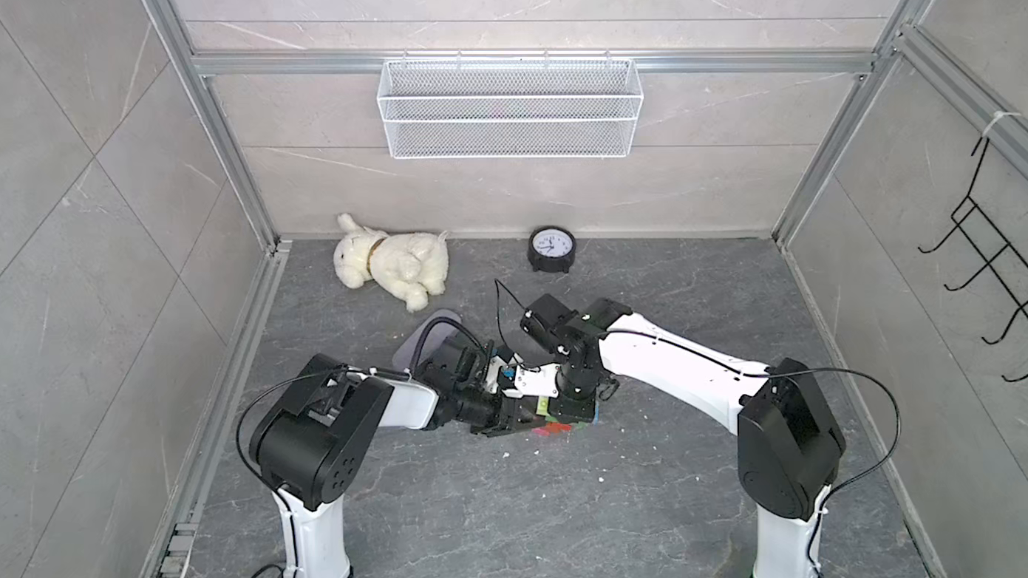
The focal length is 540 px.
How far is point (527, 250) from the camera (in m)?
1.176
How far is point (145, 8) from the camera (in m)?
0.844
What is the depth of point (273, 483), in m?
0.532
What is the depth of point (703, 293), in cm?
113.4
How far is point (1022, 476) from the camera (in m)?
0.711
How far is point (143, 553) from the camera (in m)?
0.859
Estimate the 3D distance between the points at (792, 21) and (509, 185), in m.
0.582
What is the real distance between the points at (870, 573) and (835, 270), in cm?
57.8
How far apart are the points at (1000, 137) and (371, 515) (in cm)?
103.2
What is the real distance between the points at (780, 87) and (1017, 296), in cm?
49.7
